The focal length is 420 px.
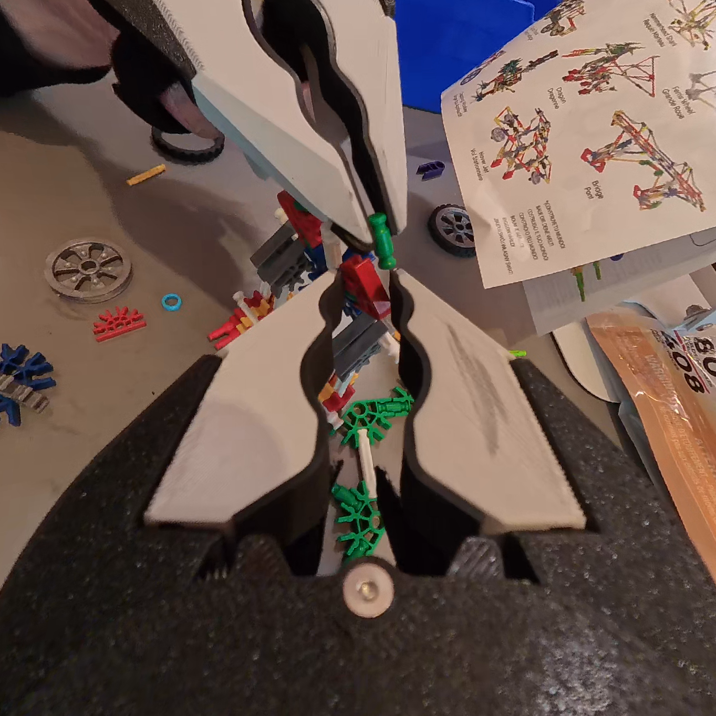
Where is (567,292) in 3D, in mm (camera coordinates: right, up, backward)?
(119, 38, -233)

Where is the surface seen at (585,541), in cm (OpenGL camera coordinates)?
(3.3, -2.6, -6.2)

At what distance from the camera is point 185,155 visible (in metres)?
0.266

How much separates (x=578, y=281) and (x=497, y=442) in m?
0.189

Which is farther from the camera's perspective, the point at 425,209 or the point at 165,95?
the point at 425,209

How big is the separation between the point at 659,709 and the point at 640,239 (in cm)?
15.9

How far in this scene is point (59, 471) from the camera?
0.185 m

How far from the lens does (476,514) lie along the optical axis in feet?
0.219

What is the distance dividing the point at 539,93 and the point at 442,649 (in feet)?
0.768

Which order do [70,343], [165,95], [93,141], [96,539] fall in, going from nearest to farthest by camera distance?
[96,539] < [165,95] < [70,343] < [93,141]

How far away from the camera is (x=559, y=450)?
2.95 inches

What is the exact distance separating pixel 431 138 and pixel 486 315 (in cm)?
17.7

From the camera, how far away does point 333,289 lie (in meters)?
0.122

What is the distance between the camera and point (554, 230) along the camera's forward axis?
17.3 cm

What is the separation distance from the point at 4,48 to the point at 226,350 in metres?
0.228

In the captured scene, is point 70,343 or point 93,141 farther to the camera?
point 93,141

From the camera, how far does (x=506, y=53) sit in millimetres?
221

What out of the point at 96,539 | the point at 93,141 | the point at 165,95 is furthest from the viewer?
the point at 93,141

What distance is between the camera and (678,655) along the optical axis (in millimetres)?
52

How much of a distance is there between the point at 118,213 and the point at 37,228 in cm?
3.9

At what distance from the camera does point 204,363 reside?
0.310 feet

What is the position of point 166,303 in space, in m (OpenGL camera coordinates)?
(-0.102, 0.030, -0.227)
